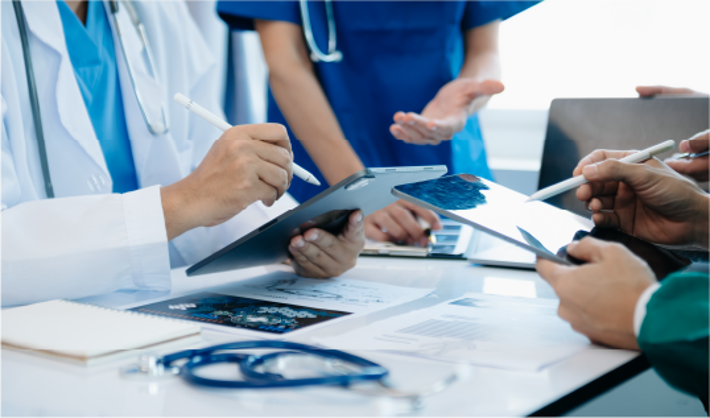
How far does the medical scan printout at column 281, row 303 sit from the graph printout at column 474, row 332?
192 millimetres.
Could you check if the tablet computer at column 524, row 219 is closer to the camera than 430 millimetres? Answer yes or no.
No.
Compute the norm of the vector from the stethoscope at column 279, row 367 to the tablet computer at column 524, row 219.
320 millimetres.
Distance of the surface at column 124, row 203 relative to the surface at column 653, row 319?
490 millimetres.
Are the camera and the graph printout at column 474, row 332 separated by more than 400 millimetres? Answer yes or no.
Yes.
